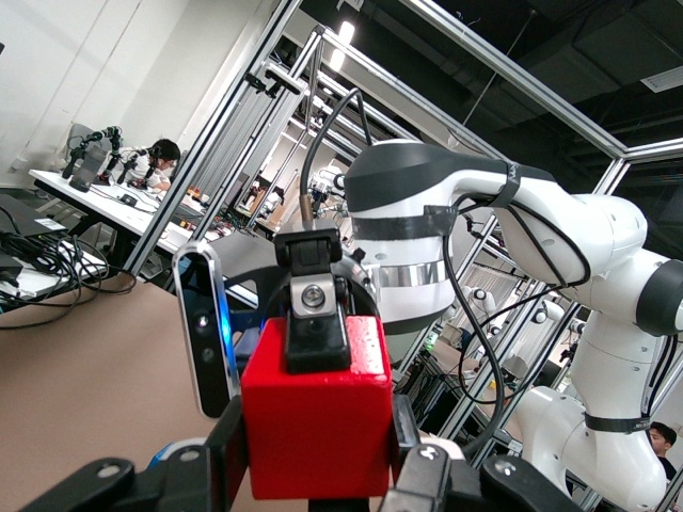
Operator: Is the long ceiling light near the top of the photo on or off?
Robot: The ceiling light is on.
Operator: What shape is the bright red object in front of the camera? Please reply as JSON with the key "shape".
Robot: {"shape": "block-like, with a roughly square front face"}
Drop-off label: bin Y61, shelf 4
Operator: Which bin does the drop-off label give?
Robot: The label gives bin Y61.
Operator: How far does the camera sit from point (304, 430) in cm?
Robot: 13.1cm.
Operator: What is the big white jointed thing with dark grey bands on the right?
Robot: It is a robot arm.
